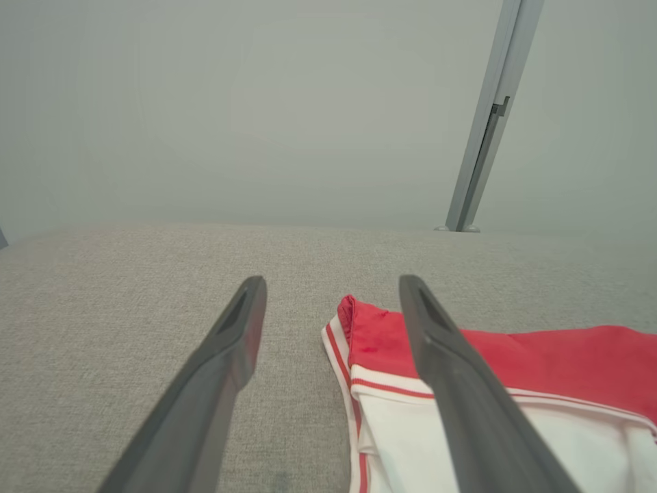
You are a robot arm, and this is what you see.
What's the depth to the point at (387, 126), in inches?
about 25.5in
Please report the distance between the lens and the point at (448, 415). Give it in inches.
about 2.7in
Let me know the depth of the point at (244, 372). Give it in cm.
about 8.2cm
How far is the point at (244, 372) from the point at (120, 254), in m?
about 0.322m
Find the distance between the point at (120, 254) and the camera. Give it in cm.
about 34.1cm
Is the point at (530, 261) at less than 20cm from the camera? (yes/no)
no
